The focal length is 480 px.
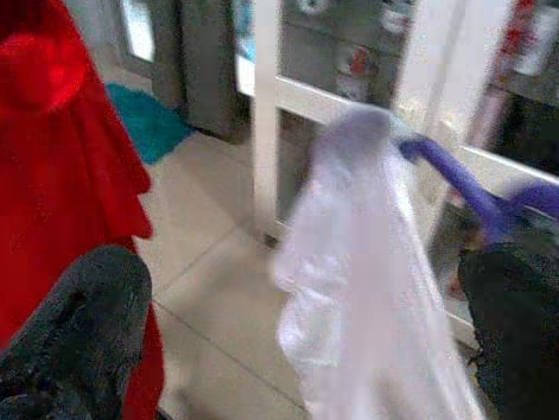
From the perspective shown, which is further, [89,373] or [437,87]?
[437,87]

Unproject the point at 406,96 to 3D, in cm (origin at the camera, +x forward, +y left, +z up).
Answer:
(77.8, -20.1, 18.0)

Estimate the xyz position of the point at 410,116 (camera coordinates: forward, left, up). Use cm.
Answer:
(79.2, -21.1, 15.0)

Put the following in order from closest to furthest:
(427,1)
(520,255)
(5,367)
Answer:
1. (5,367)
2. (520,255)
3. (427,1)

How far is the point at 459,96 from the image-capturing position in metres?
0.722

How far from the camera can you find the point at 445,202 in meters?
0.848

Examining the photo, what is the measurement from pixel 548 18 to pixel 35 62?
0.629m

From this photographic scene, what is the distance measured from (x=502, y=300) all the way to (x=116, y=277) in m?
0.069

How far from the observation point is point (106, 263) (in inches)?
3.40

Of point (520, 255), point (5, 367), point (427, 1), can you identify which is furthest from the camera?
point (427, 1)

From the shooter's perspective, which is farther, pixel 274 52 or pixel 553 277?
pixel 274 52

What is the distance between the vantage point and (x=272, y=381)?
1013mm

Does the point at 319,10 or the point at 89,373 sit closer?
the point at 89,373

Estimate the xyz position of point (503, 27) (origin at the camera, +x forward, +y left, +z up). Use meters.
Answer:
(0.653, -0.297, 0.241)

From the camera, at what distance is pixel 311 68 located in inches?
36.87

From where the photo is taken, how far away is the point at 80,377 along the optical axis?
0.065 meters

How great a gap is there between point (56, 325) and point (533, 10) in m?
0.734

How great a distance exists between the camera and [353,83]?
920 millimetres

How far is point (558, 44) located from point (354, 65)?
1.115 feet

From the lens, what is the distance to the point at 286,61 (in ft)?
3.048

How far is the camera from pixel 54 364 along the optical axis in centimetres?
6.3

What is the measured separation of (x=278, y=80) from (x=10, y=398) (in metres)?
0.933

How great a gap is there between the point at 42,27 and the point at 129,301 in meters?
0.303
